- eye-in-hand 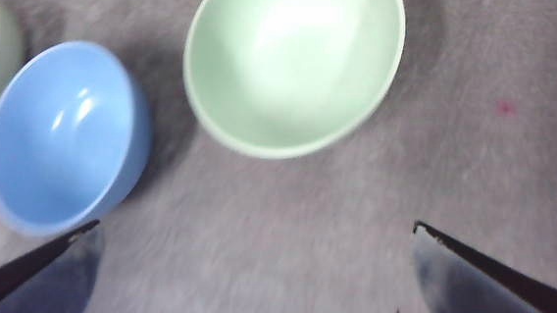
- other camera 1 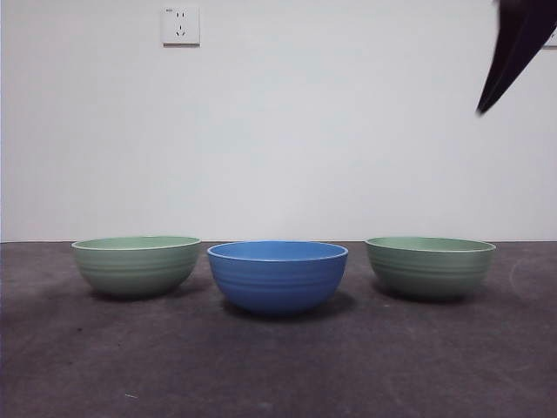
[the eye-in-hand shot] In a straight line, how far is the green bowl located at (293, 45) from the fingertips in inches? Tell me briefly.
8.2in in a straight line.
